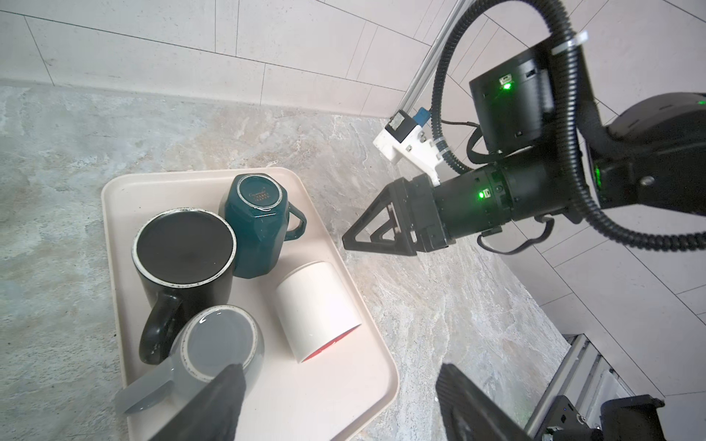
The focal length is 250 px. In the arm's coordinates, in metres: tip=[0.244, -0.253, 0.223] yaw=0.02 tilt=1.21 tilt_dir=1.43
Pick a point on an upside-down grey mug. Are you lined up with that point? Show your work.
Upside-down grey mug: at (217, 343)
Where the gripper would land if lowered vertically: (260, 422)
Gap right in the picture: about -0.052 m
Gap up in the picture: about 0.034 m
Picture right, in the arm's axes = (cos(yaw), sin(yaw)) = (cos(0.02), sin(0.02)) = (1.000, 0.020)
Picture up, in the arm's axes = (-sin(yaw), cos(yaw)) = (-0.020, 1.000)
Move = gap right * picture right + gap up * picture up = -0.052 * (1.000, 0.020) + 0.034 * (-0.020, 1.000) = (-0.053, 0.033) m
New position = tip + move = (0.244, -0.253) + (-0.053, 0.033) = (0.191, -0.220) m
Distance to move = sqrt((-0.053)^2 + 0.033^2) = 0.062 m
Lined up (within 0.02 m)? 0.062 >= 0.02, so no
